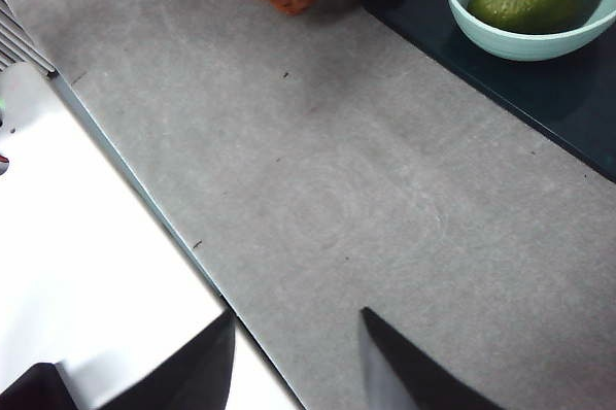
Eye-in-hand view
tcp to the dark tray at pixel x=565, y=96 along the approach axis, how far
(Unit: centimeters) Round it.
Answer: ~22 cm
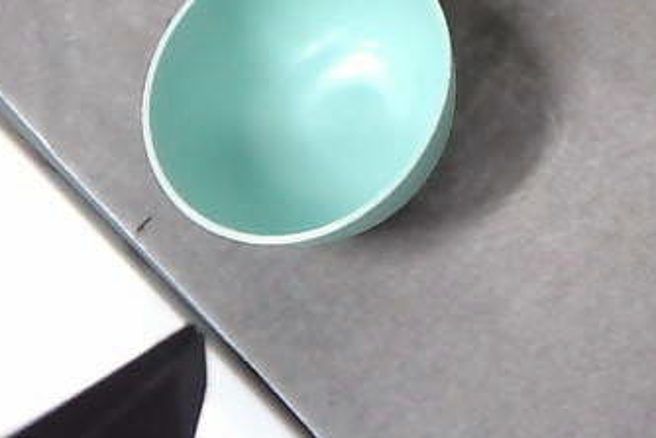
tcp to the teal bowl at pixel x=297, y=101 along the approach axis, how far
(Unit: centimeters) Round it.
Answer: ~25 cm
